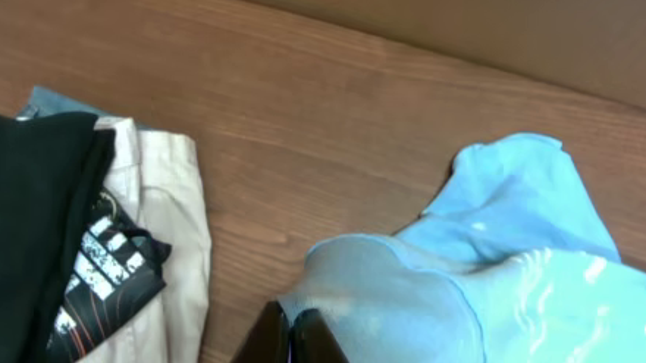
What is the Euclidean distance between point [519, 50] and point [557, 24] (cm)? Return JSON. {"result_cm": 5.5}
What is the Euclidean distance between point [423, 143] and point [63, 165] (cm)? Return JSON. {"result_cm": 34.3}
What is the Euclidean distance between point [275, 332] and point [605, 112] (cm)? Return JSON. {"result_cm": 54.4}
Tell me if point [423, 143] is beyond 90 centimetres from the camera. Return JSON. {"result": false}
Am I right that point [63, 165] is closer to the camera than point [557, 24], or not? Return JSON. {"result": true}
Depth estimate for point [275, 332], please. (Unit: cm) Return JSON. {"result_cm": 7.9}
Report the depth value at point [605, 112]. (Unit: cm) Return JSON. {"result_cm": 51.8}
